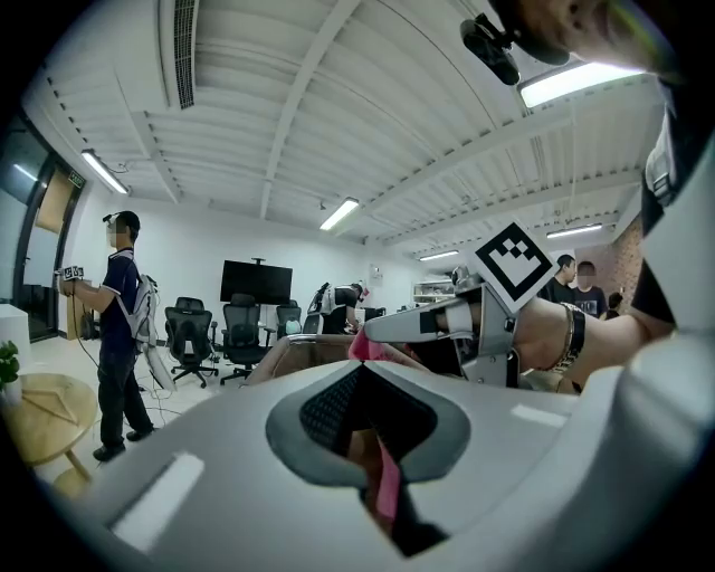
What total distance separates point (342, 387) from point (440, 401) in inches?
1.93

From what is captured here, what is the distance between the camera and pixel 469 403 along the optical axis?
0.168 ft

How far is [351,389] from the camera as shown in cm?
8.9

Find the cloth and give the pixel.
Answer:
[388, 486]

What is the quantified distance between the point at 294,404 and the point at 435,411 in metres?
0.06

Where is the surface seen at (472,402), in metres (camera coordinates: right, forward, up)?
(0.046, 0.052, -0.050)

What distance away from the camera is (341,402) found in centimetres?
8.0

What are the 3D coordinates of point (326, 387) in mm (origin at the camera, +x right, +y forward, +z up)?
(-15, 70, -50)

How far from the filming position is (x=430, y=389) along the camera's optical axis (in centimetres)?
6.5

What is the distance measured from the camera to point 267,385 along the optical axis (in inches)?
2.66

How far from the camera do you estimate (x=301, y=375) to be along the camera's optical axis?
0.08m

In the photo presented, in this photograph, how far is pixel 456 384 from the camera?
6.4cm

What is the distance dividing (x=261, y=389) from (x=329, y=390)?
0.104 ft

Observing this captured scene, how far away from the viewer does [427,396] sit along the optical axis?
0.06 meters
